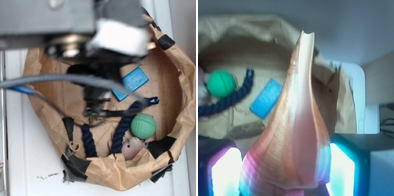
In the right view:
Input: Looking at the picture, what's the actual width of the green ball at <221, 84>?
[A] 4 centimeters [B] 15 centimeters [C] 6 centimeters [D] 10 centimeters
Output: [A]
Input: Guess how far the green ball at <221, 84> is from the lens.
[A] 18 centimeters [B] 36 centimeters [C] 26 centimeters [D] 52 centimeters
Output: [A]
